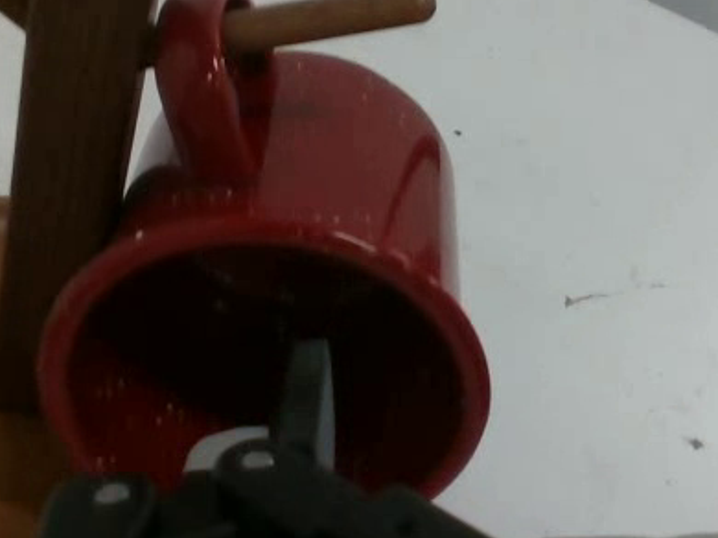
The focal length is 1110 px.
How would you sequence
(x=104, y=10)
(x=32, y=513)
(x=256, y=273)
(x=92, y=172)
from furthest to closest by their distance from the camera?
(x=256, y=273), (x=32, y=513), (x=92, y=172), (x=104, y=10)

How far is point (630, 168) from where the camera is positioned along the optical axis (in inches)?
19.48

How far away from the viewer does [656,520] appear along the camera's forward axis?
360 millimetres

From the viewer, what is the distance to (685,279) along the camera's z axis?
0.450 metres

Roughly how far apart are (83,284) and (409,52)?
1.039 ft

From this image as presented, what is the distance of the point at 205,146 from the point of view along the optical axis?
232 millimetres

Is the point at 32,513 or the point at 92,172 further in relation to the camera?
the point at 32,513

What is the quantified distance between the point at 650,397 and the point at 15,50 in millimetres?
274

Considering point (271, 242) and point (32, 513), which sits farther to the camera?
point (32, 513)

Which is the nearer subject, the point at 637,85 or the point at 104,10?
the point at 104,10

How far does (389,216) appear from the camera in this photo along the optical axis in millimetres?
233

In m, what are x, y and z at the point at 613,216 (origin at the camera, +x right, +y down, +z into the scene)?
(0.107, -0.022, 0.466)

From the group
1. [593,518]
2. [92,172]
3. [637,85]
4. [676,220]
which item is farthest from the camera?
[637,85]

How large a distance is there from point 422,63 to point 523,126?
56mm

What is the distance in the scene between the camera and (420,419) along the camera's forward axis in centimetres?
27.0

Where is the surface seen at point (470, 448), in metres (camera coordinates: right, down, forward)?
(0.025, 0.040, 0.251)

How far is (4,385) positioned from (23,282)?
41 millimetres

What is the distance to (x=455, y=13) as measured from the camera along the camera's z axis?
0.548 m

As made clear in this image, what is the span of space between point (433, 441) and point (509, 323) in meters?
0.150

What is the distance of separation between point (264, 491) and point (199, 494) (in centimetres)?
1.4

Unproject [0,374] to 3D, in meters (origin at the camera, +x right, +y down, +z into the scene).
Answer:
(-0.093, 0.027, 0.293)

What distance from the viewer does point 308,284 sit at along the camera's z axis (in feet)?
1.034

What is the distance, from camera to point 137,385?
28.3cm
